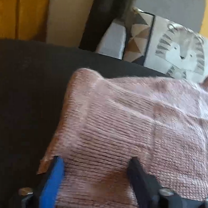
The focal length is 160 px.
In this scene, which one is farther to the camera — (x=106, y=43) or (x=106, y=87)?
(x=106, y=43)

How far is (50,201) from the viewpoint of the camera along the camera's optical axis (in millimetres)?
71

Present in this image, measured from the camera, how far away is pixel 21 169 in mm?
109

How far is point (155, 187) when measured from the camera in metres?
0.08

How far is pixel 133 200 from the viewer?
0.332ft

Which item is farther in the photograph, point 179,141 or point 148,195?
point 179,141

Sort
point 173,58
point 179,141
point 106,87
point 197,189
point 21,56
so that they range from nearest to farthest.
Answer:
point 197,189 < point 179,141 < point 106,87 < point 21,56 < point 173,58

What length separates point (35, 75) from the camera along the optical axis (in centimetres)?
21.3

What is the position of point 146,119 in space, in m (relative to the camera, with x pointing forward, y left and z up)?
(0.155, -0.042, -0.015)

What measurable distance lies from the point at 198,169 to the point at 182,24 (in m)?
0.79

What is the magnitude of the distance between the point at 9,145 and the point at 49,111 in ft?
0.19

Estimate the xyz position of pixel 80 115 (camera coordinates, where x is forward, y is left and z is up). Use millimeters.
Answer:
(135, 20, -10)

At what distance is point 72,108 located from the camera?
139mm

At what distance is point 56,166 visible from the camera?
0.306 feet

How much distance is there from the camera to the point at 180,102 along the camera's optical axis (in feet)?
0.67

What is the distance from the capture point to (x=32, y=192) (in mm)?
66

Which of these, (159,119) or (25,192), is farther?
(159,119)

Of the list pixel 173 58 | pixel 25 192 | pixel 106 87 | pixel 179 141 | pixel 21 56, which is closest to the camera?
pixel 25 192

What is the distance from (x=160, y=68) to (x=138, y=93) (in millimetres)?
525

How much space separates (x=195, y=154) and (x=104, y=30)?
817 millimetres

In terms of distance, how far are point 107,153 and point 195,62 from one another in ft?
2.29

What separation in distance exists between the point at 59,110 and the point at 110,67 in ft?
0.46

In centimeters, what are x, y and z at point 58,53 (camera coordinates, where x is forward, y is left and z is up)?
(28.3, 8.3, 9.6)
